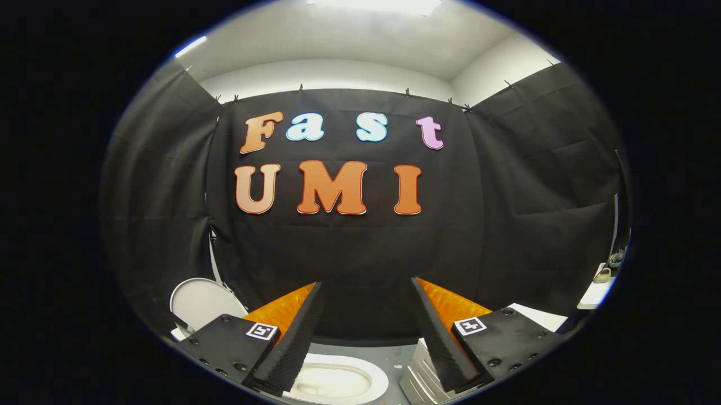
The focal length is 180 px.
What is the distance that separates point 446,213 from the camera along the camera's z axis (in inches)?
41.30

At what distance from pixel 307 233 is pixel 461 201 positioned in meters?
0.952

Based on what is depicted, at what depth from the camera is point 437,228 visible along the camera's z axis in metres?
1.034

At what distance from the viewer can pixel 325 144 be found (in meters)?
1.003

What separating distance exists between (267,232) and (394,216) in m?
0.735

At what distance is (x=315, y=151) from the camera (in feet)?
3.236

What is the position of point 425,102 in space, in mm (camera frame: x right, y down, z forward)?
(472, -980, 1178)

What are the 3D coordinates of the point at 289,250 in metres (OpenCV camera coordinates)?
(-0.436, 0.261, 0.962)

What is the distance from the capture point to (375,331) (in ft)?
3.323

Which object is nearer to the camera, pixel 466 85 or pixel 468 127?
pixel 468 127

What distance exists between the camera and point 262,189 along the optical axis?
946 mm

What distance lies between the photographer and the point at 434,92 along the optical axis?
1.911 meters

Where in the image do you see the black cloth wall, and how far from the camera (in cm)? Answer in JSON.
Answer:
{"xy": [360, 253], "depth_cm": 98.3}

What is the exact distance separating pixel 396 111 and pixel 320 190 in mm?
825

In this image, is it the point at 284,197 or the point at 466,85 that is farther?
the point at 466,85

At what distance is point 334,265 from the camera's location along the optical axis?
3.188 feet

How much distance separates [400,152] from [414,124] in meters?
0.307
